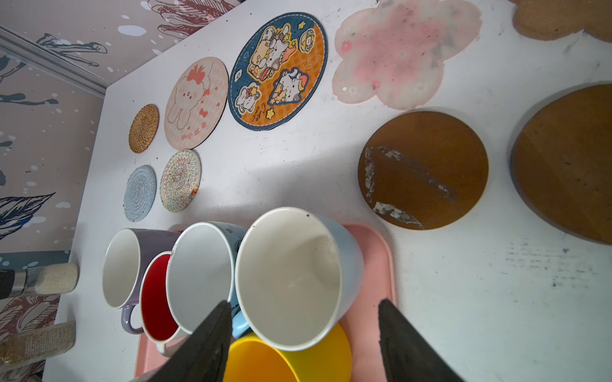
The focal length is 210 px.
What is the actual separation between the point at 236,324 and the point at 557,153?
0.886ft

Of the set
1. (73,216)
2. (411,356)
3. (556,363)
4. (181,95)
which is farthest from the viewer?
(73,216)

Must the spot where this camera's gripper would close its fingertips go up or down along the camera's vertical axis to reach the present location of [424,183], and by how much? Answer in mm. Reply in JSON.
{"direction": "up", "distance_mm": 55}

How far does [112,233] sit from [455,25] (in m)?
0.666

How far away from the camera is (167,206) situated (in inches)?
15.06

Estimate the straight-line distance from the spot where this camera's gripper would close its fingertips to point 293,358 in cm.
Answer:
6.4

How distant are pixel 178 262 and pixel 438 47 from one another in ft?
1.072

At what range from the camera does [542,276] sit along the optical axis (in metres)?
0.162

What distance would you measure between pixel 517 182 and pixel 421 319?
5.26 inches

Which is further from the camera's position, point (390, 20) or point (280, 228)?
point (390, 20)

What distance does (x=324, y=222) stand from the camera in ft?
0.447

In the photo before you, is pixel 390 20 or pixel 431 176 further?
pixel 390 20

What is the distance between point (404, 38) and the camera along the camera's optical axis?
244 mm

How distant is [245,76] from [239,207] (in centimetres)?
20.3

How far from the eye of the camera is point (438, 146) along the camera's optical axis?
201mm

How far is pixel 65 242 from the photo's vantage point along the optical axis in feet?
1.914

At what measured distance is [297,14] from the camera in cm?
32.8

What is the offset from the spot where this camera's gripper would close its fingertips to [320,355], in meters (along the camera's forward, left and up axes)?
(0.059, -0.011, -0.061)

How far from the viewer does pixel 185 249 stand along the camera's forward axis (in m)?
0.196

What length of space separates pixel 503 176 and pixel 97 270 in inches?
27.50

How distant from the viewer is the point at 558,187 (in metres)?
0.160

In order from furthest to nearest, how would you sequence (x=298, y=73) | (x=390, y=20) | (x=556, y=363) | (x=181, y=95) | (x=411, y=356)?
(x=181, y=95), (x=298, y=73), (x=390, y=20), (x=556, y=363), (x=411, y=356)

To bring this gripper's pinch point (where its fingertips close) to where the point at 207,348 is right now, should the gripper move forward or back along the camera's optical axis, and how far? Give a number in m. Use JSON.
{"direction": "back", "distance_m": 0.023}

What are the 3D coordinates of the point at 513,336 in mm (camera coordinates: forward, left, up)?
(163, -159, -105)

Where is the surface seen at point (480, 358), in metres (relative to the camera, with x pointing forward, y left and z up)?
(0.169, -0.139, -0.125)

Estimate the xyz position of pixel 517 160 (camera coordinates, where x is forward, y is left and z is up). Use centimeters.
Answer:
(17.4, -17.3, 2.1)
